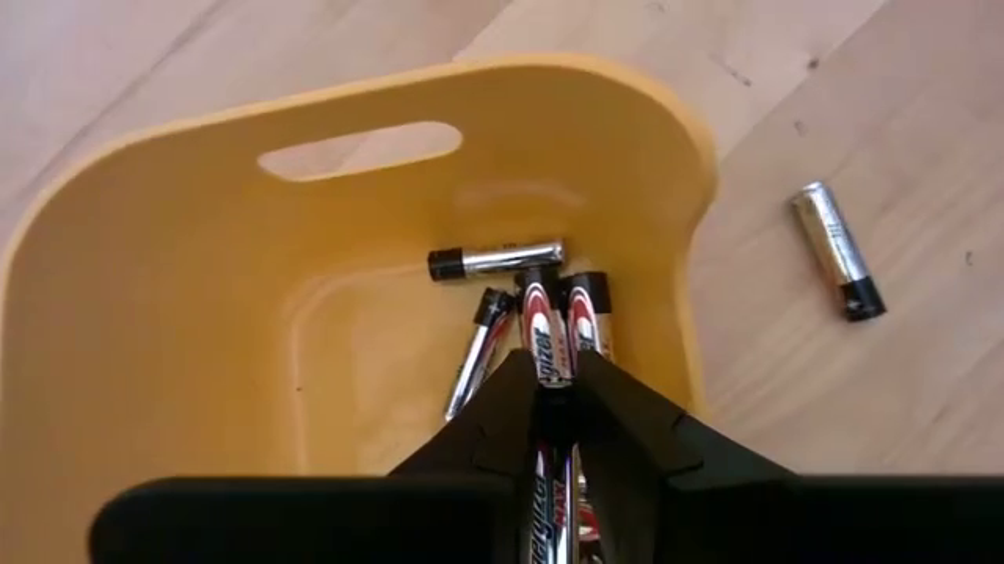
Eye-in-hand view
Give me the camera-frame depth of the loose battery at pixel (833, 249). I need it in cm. The camera is 15.1 cm from the loose battery at pixel (833, 249).
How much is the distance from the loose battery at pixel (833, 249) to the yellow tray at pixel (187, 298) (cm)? Approximately 18.8 cm.
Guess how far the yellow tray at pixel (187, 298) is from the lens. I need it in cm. I'd estimate 14.1 cm.
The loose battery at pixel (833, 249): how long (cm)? Roughly 4.4 cm.
